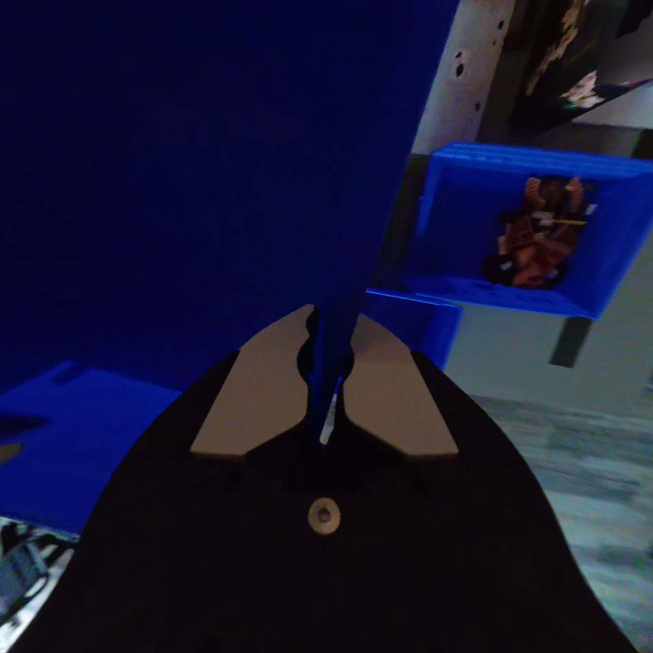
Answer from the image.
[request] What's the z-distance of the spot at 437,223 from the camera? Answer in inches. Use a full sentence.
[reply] In camera coordinates, the spot at 437,223 has a depth of 19.5 inches.
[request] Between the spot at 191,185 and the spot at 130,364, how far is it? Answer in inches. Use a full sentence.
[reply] As the crow flies, the spot at 130,364 to the spot at 191,185 is 5.8 inches.
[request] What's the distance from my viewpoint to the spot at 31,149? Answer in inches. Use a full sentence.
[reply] The depth of the spot at 31,149 is 6.8 inches.
